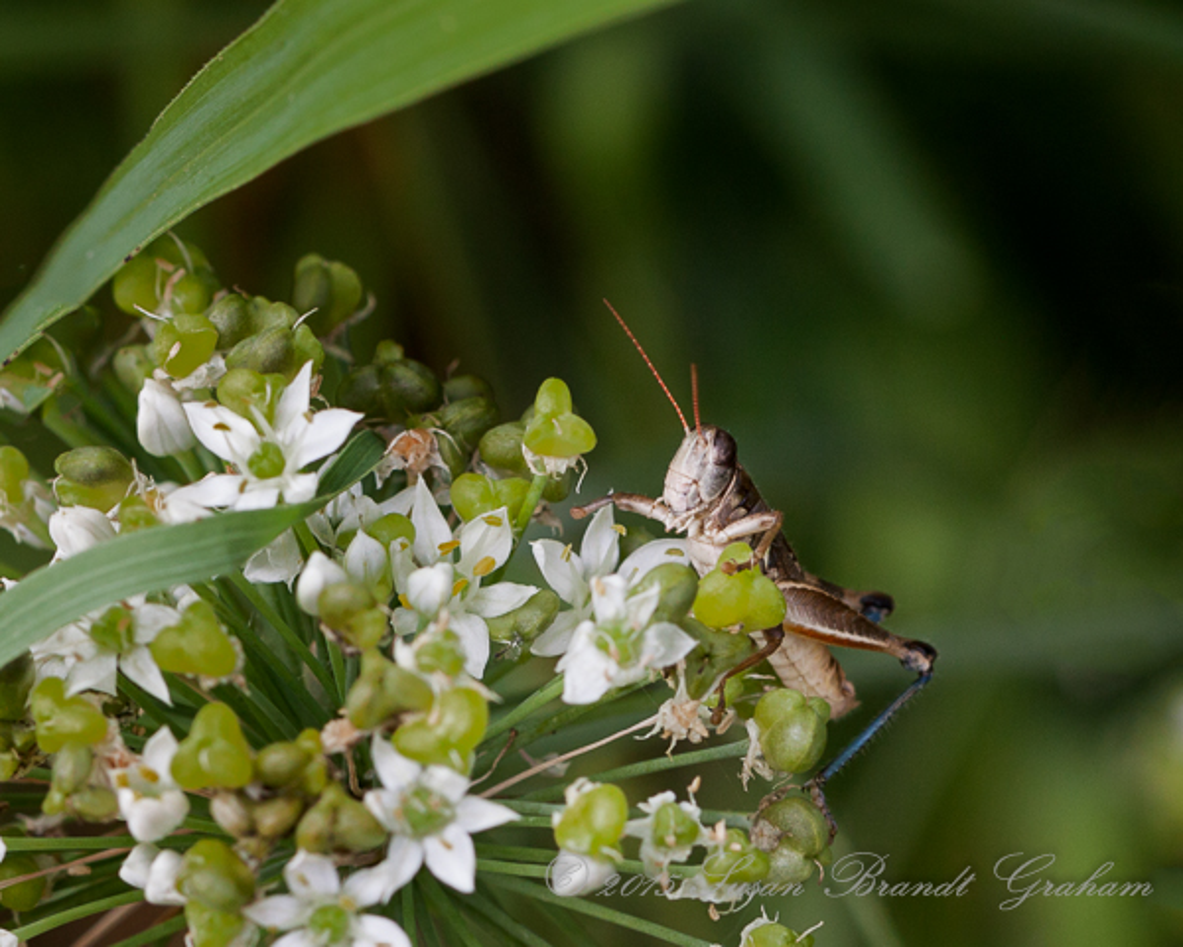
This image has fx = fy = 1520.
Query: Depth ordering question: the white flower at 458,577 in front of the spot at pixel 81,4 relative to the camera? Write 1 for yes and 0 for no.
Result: 1
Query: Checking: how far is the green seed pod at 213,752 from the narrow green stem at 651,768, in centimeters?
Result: The distance is about 3.4 centimeters.
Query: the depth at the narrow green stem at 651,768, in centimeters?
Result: Somewhere near 11.3 centimeters.
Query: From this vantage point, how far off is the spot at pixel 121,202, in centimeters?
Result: About 10.4 centimeters.
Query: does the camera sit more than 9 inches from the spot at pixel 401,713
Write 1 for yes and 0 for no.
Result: 0
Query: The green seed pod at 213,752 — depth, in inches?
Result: Looks like 3.7 inches.
